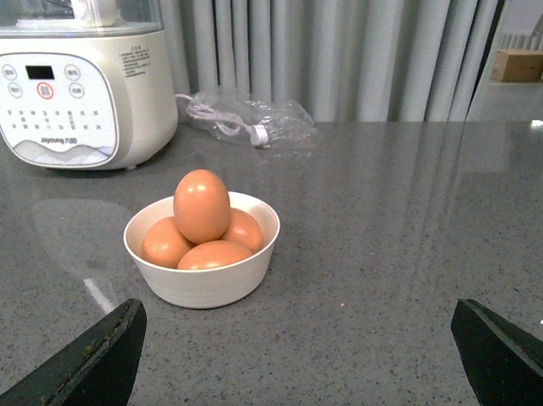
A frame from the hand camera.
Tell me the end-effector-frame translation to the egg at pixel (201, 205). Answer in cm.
It's 5.1 cm left, 5.3 cm down and 16.3 cm forward in the gripper's frame.

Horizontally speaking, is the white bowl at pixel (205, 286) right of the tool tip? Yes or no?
No

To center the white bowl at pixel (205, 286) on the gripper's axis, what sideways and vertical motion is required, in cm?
Move 4.6 cm left and 9.1 cm down.

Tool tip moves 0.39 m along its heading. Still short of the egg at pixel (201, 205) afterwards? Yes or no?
No

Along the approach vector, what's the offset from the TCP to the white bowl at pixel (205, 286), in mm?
Estimated 121 mm.

